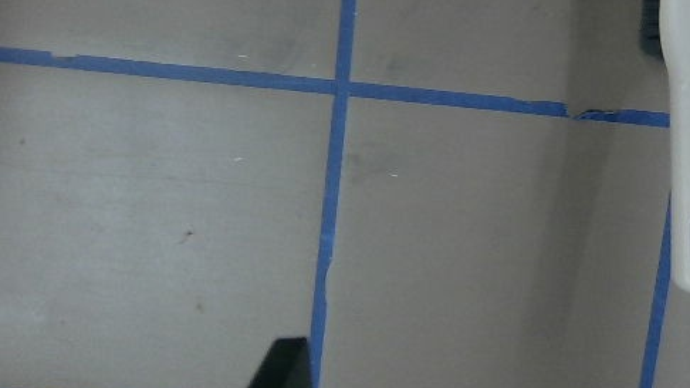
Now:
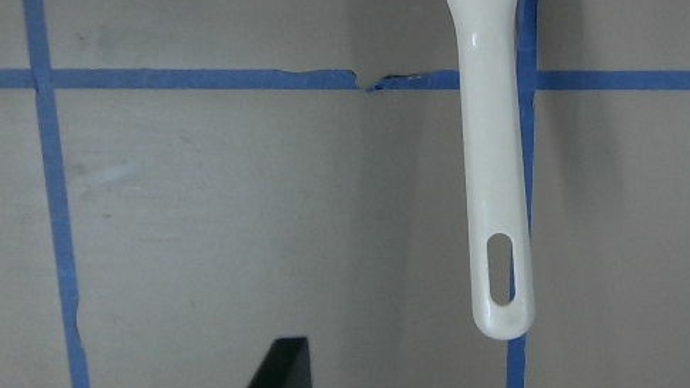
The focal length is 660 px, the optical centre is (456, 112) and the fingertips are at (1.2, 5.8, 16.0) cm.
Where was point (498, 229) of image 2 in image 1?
out of view
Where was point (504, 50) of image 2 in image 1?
out of view
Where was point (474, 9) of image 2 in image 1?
[687, 65]
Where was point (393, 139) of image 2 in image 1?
[587, 156]
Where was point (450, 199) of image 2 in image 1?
[621, 204]
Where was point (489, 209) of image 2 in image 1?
out of view
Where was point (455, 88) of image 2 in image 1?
[637, 123]
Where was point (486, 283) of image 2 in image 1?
[688, 251]
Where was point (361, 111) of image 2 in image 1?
[567, 133]
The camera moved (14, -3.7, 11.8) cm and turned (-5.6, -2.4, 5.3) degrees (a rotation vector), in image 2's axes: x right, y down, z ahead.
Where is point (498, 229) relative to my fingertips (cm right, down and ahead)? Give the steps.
Same point in image 1: out of view, so can't triangulate
Depth by eye ≈ 25.4 cm
Right of the camera = (x − centre x) × depth / focal length = (498 − 456) × 25.4 / 660 = 1.6 cm
Down from the camera = (y − centre y) × depth / focal length = (229 − 112) × 25.4 / 660 = 4.5 cm
From the fingertips = (right, down, depth) − fingertips = (1.6, 4.5, 25.4) − (1.2, 5.8, 16.0) = (0.4, -1.3, 9.4) cm
If I closed now, would that point be between the fingertips? no
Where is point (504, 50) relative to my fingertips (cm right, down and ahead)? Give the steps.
Same point in image 1: out of view, so can't triangulate
Depth by eye ≈ 26.2 cm
Right of the camera = (x − centre x) × depth / focal length = (504 − 456) × 26.2 / 660 = 1.9 cm
Down from the camera = (y − centre y) × depth / focal length = (50 − 112) × 26.2 / 660 = -2.5 cm
From the fingertips = (right, down, depth) − fingertips = (1.9, -2.5, 26.2) − (1.2, 5.8, 16.0) = (0.7, -8.3, 10.2) cm
If I closed now, would that point be between the fingertips? no
